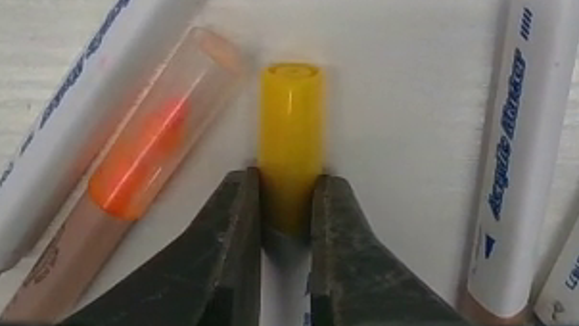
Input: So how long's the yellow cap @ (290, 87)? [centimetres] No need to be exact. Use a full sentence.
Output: Measured end to end, the yellow cap @ (290, 87) is approximately 3 centimetres.
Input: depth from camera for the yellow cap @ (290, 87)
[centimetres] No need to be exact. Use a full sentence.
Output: The camera is separated from the yellow cap @ (290, 87) by 13 centimetres.
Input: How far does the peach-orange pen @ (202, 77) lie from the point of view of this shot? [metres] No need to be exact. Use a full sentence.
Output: The camera is separated from the peach-orange pen @ (202, 77) by 0.14 metres.
